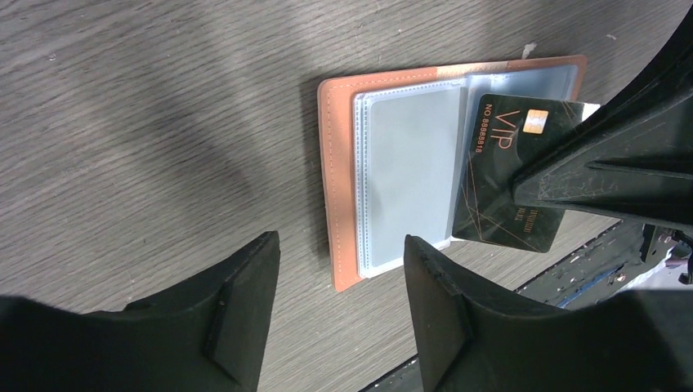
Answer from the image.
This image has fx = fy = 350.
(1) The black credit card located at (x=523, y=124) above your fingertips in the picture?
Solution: yes
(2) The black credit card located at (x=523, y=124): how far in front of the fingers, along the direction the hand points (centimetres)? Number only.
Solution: 5.2
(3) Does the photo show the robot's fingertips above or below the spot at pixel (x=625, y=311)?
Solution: above
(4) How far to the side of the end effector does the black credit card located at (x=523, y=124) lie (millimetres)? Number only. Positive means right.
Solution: 88
